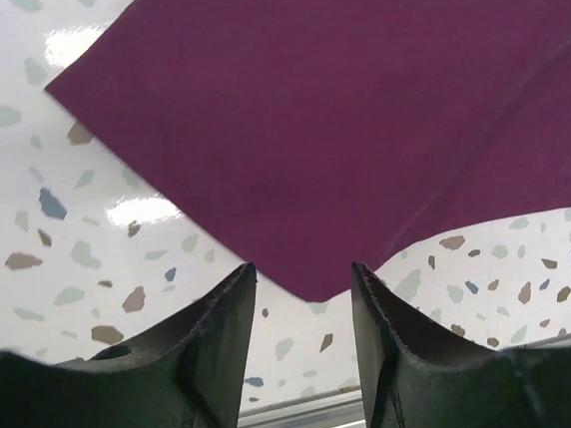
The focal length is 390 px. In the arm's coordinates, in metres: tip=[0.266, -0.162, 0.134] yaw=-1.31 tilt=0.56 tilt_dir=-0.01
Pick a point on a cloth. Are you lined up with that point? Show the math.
Cloth: at (335, 114)
Going straight down, the gripper lands at: (280, 188)
Error right in the picture ≈ 0.037 m
Error up in the picture ≈ 0.048 m
Picture right, in the arm's axes = (cos(yaw), sin(yaw)) = (cos(-1.31), sin(-1.31)) = (0.258, -0.966)
Picture up, in the arm's axes = (-sin(yaw), cos(yaw)) = (0.966, 0.258)
Move = error right * picture right + error up * picture up = 0.037 * (0.258, -0.966) + 0.048 * (0.966, 0.258) = (0.056, -0.023) m
New position = tip + move = (0.266, -0.162) + (0.056, -0.023) = (0.322, -0.185) m
Distance to move = sqrt(0.056^2 + (-0.023)^2) = 0.061 m
Lined up (within 0.02 m)? 0.061 >= 0.02, so no
